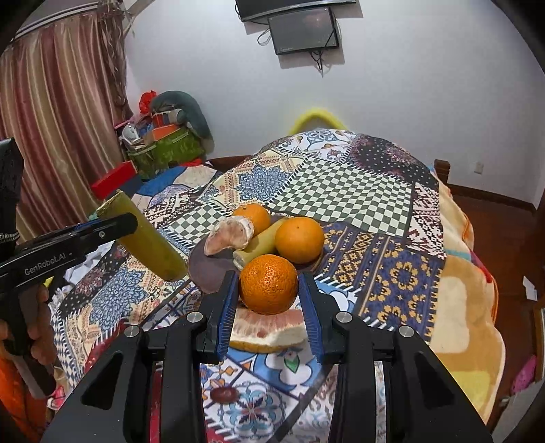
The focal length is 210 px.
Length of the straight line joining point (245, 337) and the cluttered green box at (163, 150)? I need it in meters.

1.559 meters

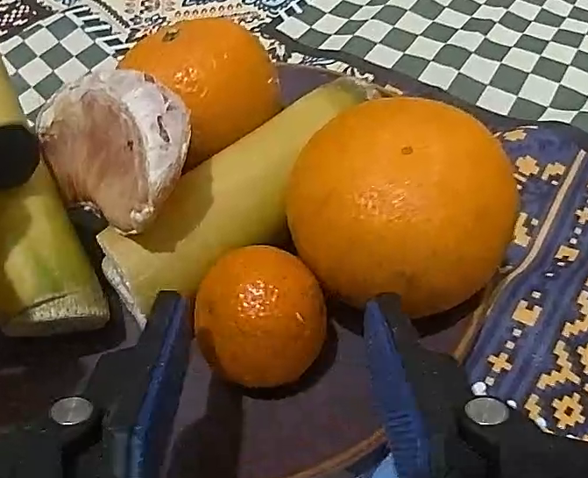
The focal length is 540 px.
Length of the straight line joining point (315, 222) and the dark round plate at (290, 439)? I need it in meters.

0.055 meters

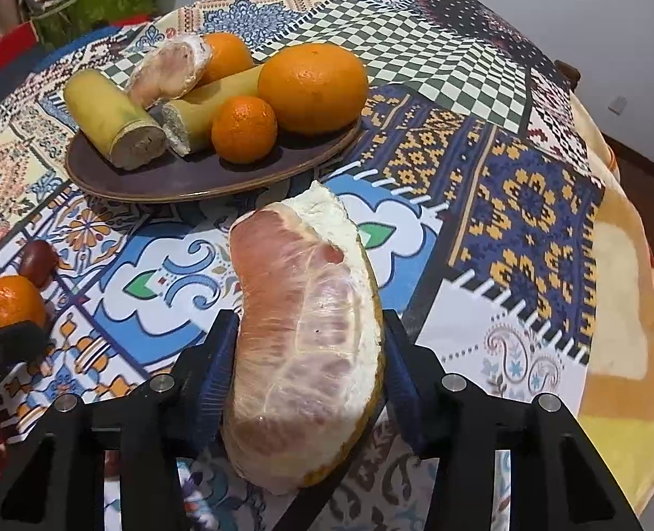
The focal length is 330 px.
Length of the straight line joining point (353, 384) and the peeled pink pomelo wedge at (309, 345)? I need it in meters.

0.018 meters

